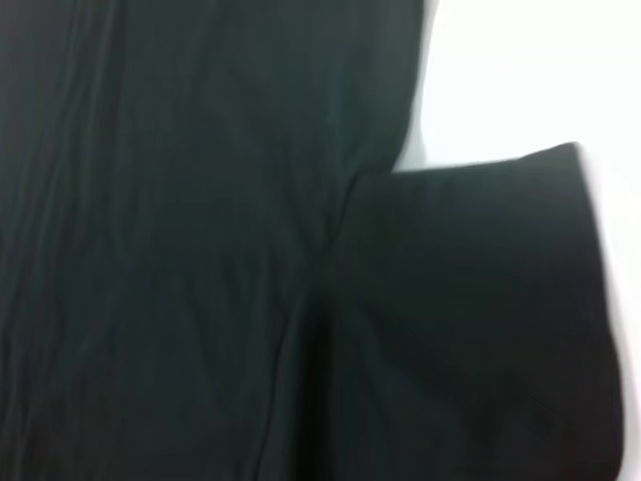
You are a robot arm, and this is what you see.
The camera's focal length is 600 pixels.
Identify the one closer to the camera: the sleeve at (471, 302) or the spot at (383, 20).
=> the sleeve at (471, 302)
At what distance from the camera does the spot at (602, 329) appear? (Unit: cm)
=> 19.0 cm
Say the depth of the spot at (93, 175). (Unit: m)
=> 0.361 m
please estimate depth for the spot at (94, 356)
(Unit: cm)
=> 31.9 cm
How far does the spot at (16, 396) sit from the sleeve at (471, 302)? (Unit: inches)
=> 10.6 in
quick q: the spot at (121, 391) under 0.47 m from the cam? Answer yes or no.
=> yes
